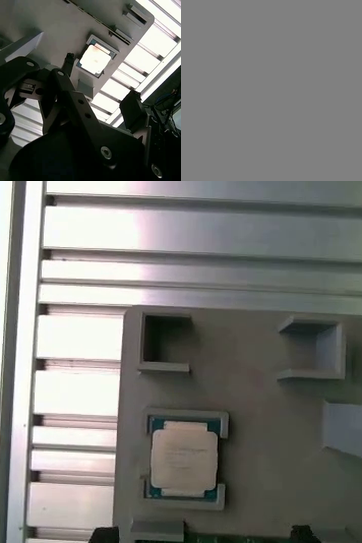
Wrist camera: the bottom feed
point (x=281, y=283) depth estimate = 29.3 centimetres
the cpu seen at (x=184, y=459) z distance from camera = 26.1 centimetres
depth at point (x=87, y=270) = 29.5 centimetres
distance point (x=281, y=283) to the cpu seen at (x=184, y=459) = 14.2 centimetres
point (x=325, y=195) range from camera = 29.7 centimetres
